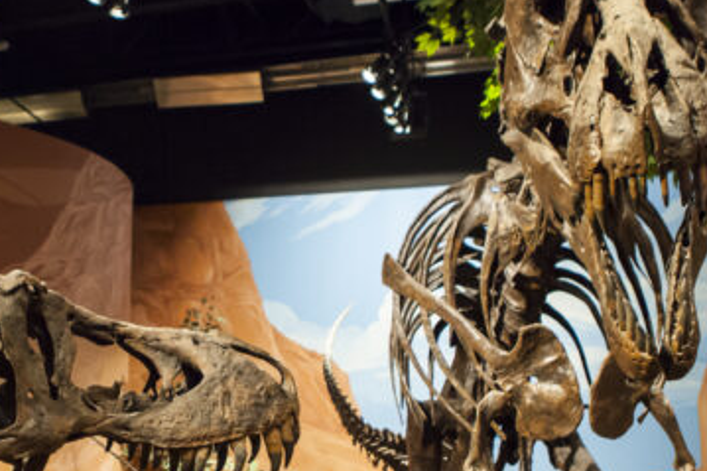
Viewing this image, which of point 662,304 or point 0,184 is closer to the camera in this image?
point 662,304

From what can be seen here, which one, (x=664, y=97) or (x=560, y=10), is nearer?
(x=664, y=97)

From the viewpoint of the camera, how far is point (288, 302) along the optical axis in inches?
353

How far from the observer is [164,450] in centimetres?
242

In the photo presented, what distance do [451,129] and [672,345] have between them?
19.5ft

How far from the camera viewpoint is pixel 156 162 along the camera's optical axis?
9.11m

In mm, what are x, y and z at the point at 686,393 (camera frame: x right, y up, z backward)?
(2715, -1324, -8023)

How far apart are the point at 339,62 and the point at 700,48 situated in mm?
5431

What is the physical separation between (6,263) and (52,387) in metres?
4.61

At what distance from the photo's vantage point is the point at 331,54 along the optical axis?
8.65 metres

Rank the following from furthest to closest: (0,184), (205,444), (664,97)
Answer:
(0,184) > (664,97) > (205,444)

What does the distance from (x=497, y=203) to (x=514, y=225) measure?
36 cm

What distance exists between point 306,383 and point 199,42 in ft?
11.6

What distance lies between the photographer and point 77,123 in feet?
30.3

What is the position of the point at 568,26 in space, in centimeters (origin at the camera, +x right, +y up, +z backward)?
(72, 71, -332)

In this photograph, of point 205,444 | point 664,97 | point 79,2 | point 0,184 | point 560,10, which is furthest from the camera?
point 79,2

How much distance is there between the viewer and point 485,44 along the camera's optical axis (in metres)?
6.03

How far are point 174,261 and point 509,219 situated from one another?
539 centimetres

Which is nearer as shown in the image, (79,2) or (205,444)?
(205,444)

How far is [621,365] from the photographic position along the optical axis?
9.74 feet

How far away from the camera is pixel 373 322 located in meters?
8.80

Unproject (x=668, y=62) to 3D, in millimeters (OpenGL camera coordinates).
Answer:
(939, 521, -2997)

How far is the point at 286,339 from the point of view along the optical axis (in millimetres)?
8925
